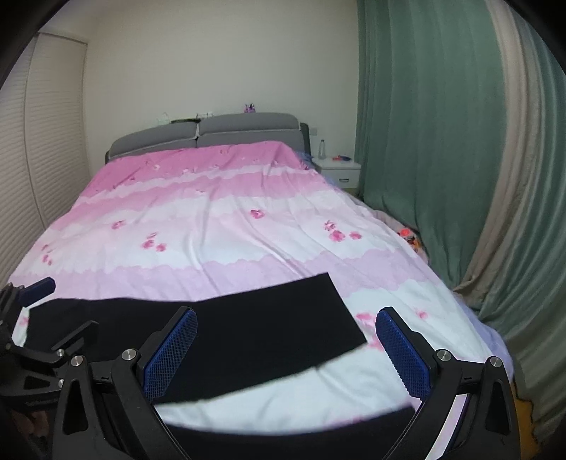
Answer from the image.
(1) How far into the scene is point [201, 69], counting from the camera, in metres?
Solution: 1.439 m.
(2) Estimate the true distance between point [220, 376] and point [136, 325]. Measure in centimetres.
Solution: 20.7 cm.
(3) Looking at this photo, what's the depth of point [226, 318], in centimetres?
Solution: 39.8 cm.
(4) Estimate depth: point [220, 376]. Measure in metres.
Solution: 0.309 m.
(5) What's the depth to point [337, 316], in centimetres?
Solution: 40.7 cm.
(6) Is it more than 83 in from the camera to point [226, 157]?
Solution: No.
